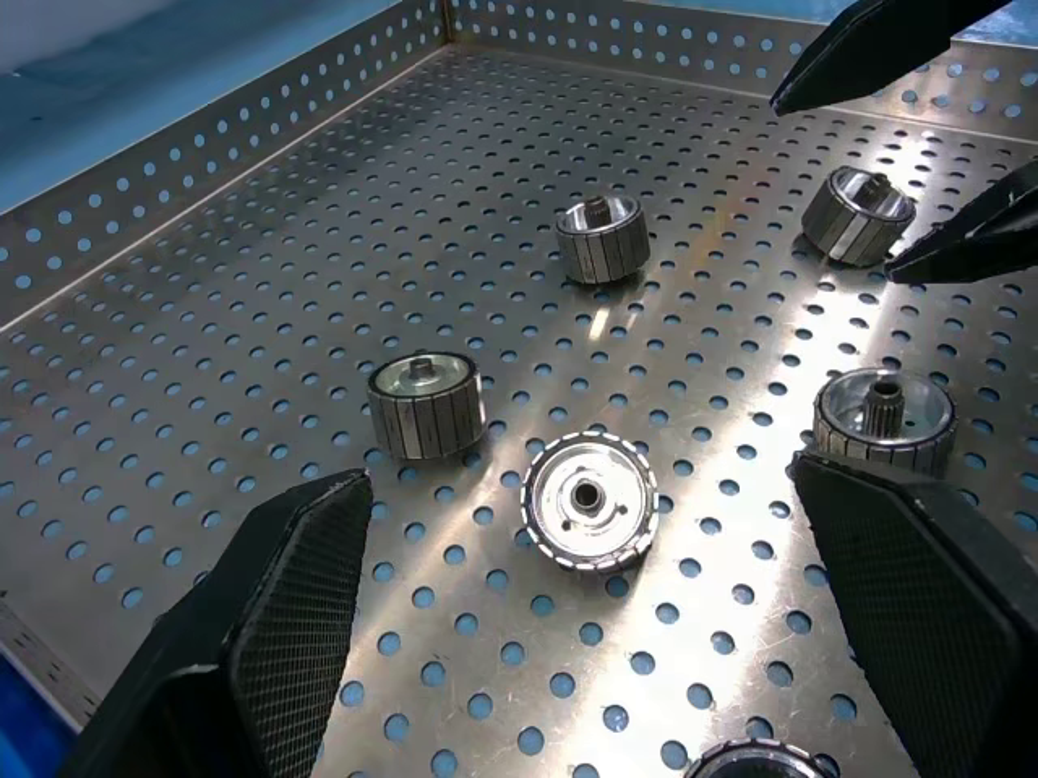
breadth of the metal roller @ column 424, row 396	4 centimeters
camera range to the metal roller @ column 424, row 396	22 centimeters
